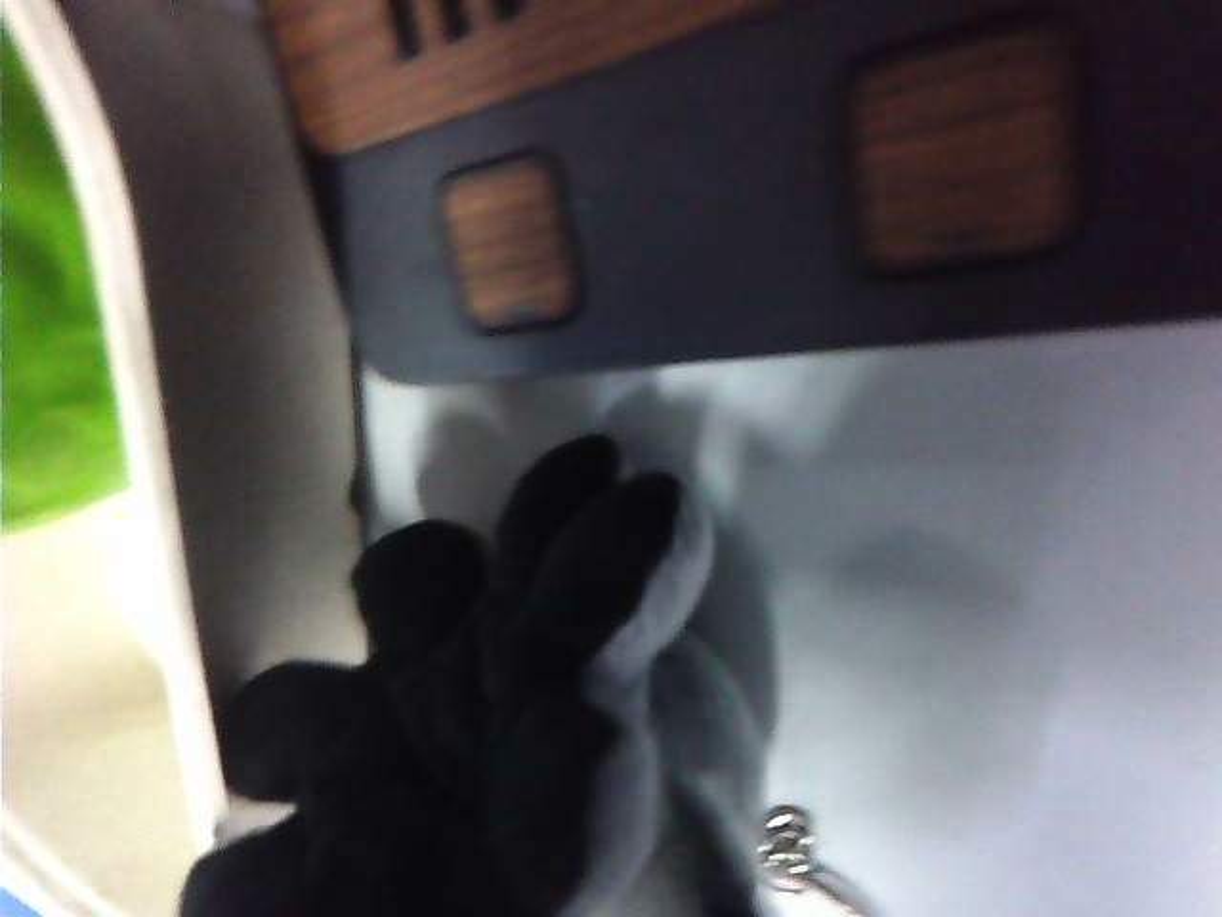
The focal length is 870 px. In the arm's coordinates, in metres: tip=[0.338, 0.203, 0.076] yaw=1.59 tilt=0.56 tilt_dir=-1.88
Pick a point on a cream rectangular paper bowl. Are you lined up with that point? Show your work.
Cream rectangular paper bowl: at (226, 543)
Going straight down, the gripper lands at: (540, 793)
Gap right in the picture ≈ -0.043 m
Gap up in the picture ≈ 0.021 m
Picture right, in the arm's axes = (cos(yaw), sin(yaw)) = (cos(1.59), sin(1.59)) = (-0.019, 1.000)
Picture up, in the arm's axes = (-sin(yaw), cos(yaw)) = (-1.000, -0.019)
Move = gap right × picture right + gap up × picture up = -0.043 × (-0.019, 1.000) + 0.021 × (-1.000, -0.019) = (-0.020, -0.043) m
Goal = tip + move = (0.338, 0.203) + (-0.020, -0.043) = (0.318, 0.160) m
Distance to move = √((-0.020)² + (-0.043)²) = 0.047 m
Lined up (within 0.02 m)? 0.047 ≥ 0.02, so no
